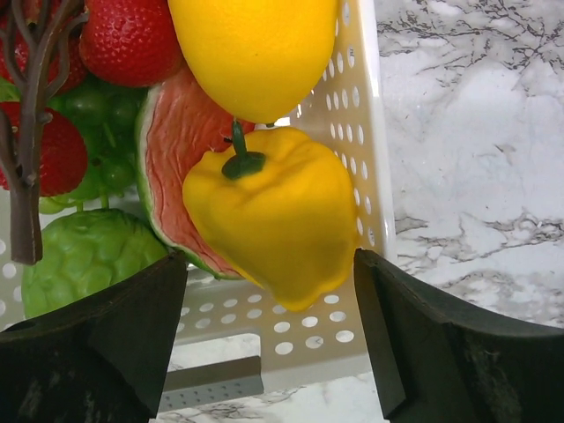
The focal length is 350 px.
The spot at (258, 63) appears at a camera distance of 127 millimetres.
The spot at (278, 99) appears at a camera distance of 141 millimetres.
The spot at (513, 109) appears at a camera distance of 210 millimetres.
The spot at (211, 379) appears at a camera distance of 153 millimetres.
The spot at (460, 353) appears at a camera distance of 61 millimetres.
The spot at (525, 405) appears at a camera distance of 50 millimetres.
